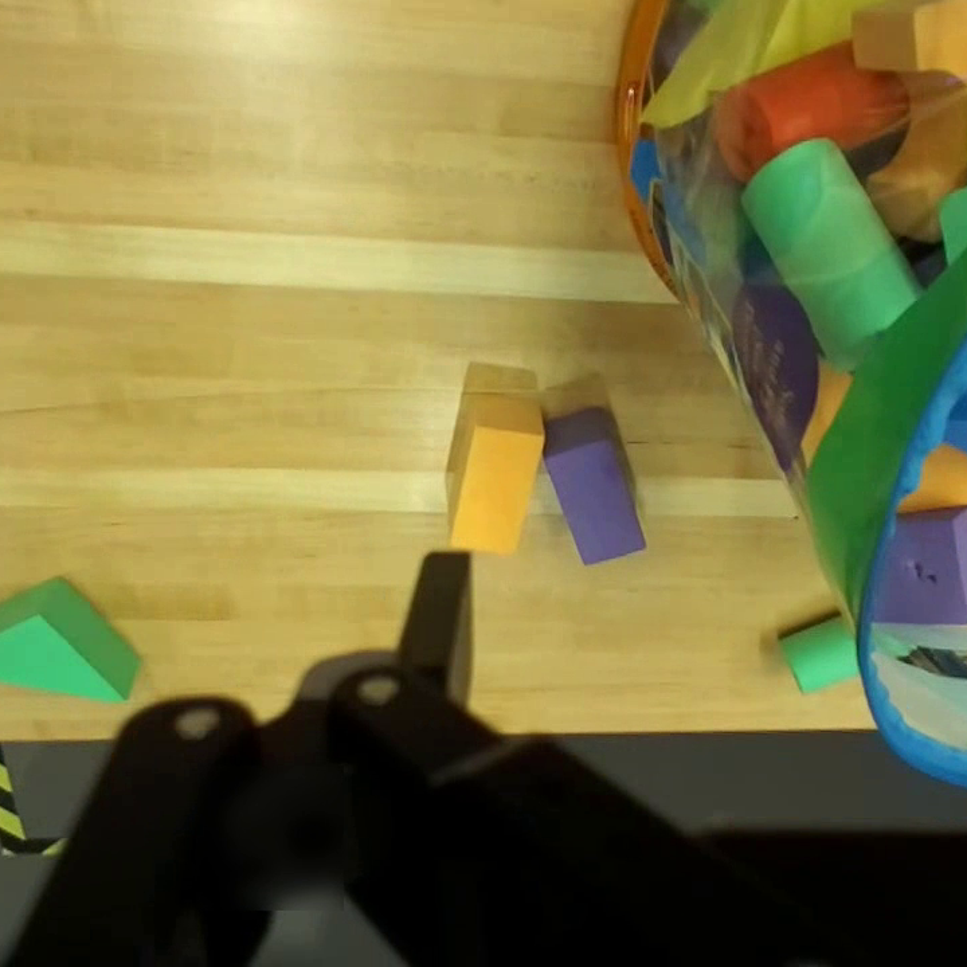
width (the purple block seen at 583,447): 3.8 centimetres.
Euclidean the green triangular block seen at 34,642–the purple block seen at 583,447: 31.6 centimetres.
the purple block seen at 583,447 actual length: 8.2 centimetres.
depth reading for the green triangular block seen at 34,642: 53.4 centimetres.
